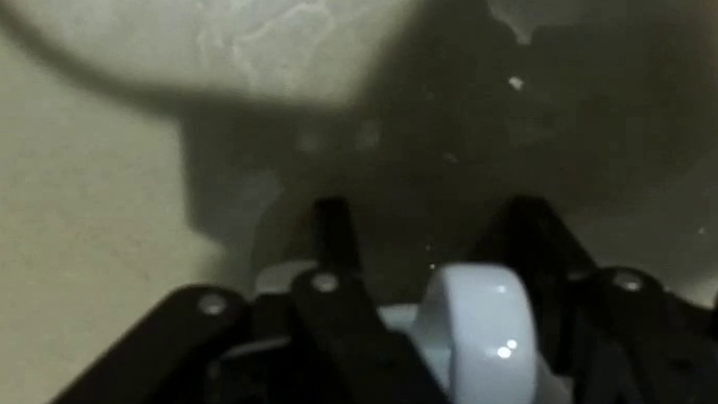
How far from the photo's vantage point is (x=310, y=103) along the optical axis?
159mm

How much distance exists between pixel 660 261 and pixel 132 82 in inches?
4.89

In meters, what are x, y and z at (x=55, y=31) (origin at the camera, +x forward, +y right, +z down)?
(0.149, -0.061, -0.034)

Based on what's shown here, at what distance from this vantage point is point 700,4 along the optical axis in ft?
0.51

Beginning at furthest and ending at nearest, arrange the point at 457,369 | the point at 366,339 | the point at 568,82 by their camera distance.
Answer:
1. the point at 568,82
2. the point at 457,369
3. the point at 366,339

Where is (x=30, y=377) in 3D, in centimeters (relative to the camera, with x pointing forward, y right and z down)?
(18.8, -8.3, 4.4)

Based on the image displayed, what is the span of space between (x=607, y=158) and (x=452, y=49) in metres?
0.04

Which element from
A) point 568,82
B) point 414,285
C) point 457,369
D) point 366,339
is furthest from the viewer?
point 414,285

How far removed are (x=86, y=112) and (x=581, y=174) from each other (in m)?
0.11

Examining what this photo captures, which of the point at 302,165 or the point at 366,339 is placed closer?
the point at 366,339

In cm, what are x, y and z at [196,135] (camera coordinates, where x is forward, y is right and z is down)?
(16.1, -3.5, -1.4)

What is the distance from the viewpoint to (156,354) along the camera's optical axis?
0.11 metres

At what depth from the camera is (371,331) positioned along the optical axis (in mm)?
108

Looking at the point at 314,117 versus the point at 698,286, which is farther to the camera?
the point at 698,286

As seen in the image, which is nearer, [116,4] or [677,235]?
[116,4]

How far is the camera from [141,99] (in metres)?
0.16

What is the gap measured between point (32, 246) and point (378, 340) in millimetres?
102

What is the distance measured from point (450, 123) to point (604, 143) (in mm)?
33

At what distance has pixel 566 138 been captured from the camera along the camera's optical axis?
0.17 m

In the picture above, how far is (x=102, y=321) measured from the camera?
0.595 ft

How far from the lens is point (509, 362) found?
0.13 meters

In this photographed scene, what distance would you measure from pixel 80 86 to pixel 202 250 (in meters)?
0.05

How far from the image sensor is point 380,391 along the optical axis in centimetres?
9.3
